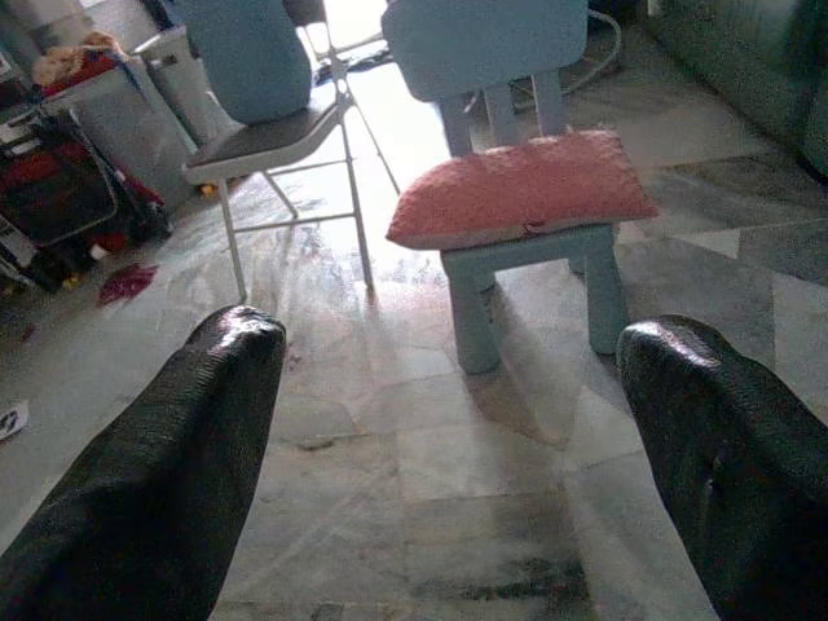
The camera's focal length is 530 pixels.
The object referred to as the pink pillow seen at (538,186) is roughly 39.2cm long.
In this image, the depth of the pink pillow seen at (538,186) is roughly 85.3cm.
